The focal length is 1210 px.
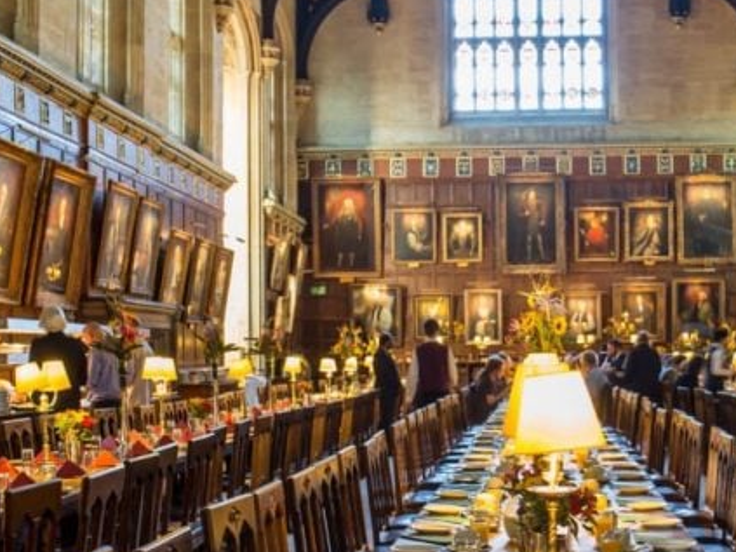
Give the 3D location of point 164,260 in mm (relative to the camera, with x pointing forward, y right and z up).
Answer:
(15635, -2516, 179)

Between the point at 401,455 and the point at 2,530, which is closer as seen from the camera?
the point at 2,530

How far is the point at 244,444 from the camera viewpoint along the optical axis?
8.77m

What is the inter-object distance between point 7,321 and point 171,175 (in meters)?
5.32

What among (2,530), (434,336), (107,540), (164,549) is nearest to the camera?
(164,549)

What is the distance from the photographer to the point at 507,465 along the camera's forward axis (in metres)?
5.87

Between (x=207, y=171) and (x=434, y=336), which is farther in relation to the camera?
(x=207, y=171)

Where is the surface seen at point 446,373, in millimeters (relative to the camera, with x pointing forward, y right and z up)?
(13903, 909, -1125)

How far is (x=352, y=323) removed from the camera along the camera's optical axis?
2334 cm

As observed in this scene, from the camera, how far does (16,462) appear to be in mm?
6789

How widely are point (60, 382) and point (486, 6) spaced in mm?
18470

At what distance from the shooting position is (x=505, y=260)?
23847mm

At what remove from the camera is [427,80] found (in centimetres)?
2452

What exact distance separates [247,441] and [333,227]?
15.7 meters

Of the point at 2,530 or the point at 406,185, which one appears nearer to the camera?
the point at 2,530

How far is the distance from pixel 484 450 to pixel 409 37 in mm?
17302

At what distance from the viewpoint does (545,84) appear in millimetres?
24623

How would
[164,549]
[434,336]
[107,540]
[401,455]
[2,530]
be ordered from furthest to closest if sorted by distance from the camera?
[434,336] > [401,455] > [107,540] > [2,530] > [164,549]

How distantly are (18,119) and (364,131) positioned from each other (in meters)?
13.4

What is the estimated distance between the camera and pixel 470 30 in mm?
24734

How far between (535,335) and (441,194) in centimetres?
1483

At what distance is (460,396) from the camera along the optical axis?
46.2 ft

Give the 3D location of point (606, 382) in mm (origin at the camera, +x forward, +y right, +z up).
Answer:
(14499, 2907, -1292)
